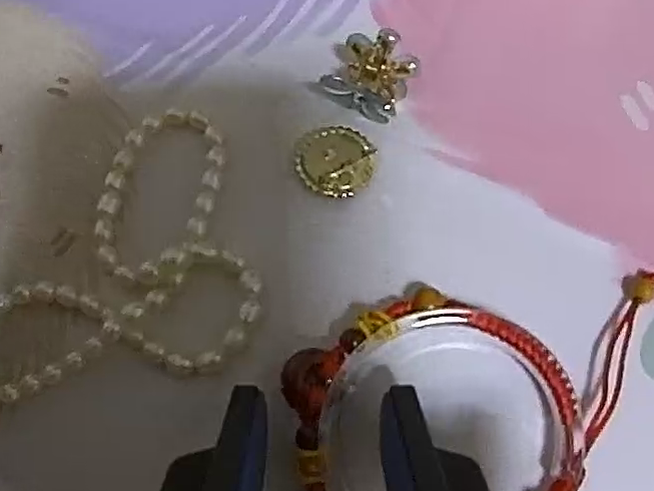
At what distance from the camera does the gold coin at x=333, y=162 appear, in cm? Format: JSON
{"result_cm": 14.8}
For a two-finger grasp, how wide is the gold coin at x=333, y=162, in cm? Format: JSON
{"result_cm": 2.0}
